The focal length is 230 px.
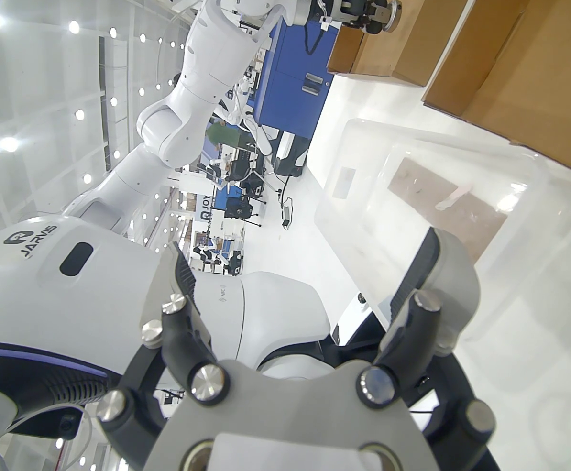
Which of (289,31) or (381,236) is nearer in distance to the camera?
(381,236)

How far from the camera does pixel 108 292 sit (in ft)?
1.073

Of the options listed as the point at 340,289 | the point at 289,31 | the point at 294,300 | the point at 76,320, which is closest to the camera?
the point at 76,320

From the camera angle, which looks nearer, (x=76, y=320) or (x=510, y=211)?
(x=510, y=211)

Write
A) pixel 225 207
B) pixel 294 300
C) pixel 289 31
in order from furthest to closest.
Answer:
pixel 225 207 → pixel 289 31 → pixel 294 300

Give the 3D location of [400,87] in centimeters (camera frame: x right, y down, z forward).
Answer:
(21.3, -27.0, 39.6)

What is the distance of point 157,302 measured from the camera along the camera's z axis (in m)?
0.092

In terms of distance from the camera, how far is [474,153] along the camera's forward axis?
263 mm

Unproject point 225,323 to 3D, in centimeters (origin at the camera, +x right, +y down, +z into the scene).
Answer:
(-10.2, 15.6, 41.7)

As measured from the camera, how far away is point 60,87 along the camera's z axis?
3101 mm

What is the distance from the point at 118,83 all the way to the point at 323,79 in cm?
500.1

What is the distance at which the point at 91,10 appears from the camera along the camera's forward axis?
3129mm

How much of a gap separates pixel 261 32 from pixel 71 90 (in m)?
4.809

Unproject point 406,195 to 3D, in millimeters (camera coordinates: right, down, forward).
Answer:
(195, -63, 353)

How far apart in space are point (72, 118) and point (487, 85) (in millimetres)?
5199

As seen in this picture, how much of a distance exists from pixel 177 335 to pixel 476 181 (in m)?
0.334

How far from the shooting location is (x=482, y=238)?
245 millimetres

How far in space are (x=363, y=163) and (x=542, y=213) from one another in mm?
257

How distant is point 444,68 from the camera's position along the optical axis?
9.50 inches

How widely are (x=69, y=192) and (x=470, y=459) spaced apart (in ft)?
17.731

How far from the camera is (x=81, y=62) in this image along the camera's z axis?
330.2cm

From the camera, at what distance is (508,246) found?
222 millimetres
